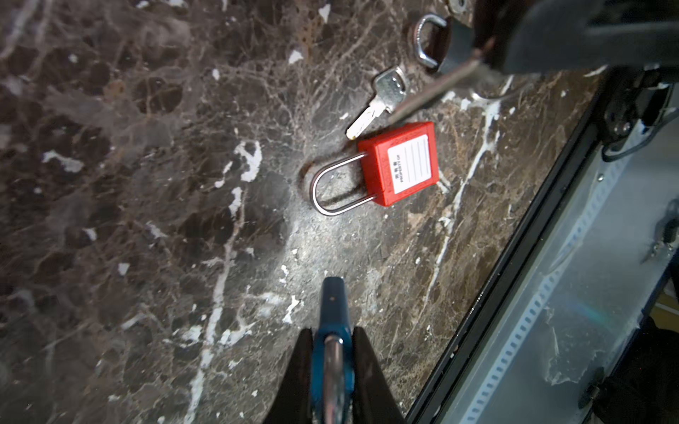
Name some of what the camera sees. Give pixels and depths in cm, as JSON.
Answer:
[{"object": "loose silver key", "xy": [378, 101], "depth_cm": 15.0}, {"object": "red padlock", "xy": [400, 163], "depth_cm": 14.6}, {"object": "blue padlock", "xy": [331, 305], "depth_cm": 9.1}]

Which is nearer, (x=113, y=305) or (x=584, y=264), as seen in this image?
(x=113, y=305)

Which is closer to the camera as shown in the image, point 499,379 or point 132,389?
point 132,389

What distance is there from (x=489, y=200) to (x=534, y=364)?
10.52 inches

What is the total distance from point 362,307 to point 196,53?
18.0cm

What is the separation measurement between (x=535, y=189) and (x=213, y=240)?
0.297 metres

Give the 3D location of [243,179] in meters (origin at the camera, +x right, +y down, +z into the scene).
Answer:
(-0.049, -0.013, 0.131)

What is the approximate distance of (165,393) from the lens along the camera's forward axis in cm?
14.0

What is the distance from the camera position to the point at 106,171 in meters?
0.107

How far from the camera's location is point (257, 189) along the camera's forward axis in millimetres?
135

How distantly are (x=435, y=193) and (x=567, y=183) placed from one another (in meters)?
0.193

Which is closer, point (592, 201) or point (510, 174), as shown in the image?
point (510, 174)

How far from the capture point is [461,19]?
16.3cm

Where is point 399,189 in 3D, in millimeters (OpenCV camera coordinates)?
(42, -9, 150)

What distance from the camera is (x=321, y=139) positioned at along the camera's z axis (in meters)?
0.143

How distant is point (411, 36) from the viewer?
0.496ft

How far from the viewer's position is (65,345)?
0.378 ft

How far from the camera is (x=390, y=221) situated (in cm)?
17.7
